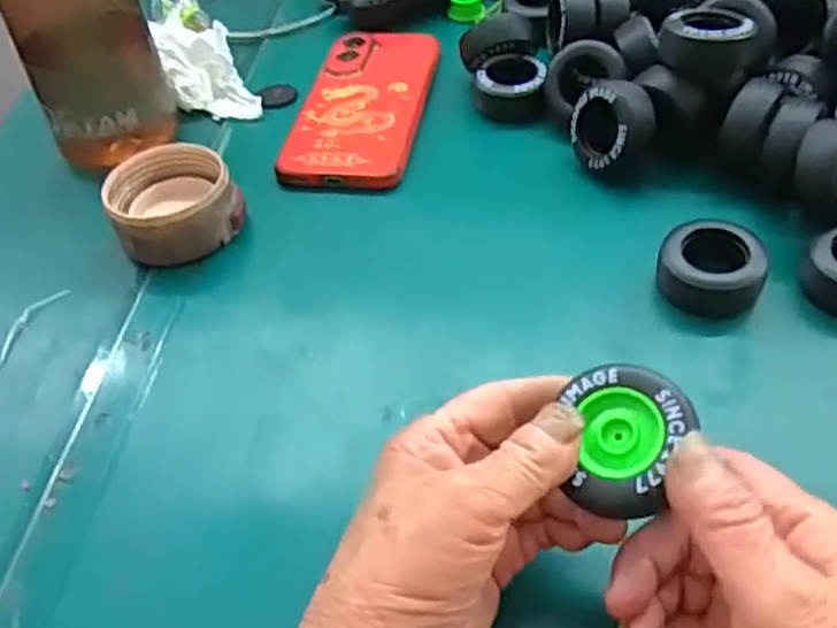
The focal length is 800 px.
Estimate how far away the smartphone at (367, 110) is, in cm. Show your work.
Edge pixels: (382, 33), (333, 188)
Physical span across the view ~ 10.6 cm
Apparent span = sqrt((382 - 333)**2 + (188 - 33)**2) = 163 px
Distance from the camera = focal length * physical span / apparent span = 800 * 10.6 / 163 = 52.0 cm
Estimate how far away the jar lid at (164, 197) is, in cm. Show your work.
Edge pixels: (115, 233), (231, 175)
Physical span across the view ~ 7.2 cm
Apparent span = sqrt((231 - 115)**2 + (233 - 175)**2) = 130 px
Distance from the camera = focal length * physical span / apparent span = 800 * 7.2 / 130 = 44.3 cm
